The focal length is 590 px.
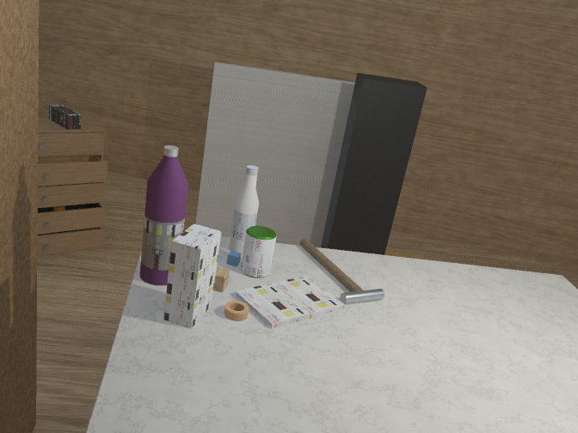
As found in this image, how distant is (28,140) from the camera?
4.555 feet

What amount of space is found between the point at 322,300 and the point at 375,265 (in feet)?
0.993

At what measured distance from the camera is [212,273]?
1212 mm

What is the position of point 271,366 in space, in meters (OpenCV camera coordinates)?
(-0.033, 0.284, 1.107)

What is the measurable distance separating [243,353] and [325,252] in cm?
55.8

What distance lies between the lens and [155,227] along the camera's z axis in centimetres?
125.4

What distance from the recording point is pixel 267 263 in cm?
141.0

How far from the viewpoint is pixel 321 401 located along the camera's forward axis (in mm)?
1038

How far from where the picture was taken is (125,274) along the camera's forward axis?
8.991 ft

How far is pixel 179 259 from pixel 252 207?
0.384 m

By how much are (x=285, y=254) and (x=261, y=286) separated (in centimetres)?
22.6

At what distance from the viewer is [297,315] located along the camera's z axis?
1.267 meters

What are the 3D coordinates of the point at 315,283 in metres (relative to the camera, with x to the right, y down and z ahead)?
(0.063, 0.163, 1.416)

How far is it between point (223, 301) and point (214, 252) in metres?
0.154

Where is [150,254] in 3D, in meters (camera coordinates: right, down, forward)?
(-0.304, 0.084, 1.280)

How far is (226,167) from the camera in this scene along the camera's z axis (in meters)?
2.952

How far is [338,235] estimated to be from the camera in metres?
2.828
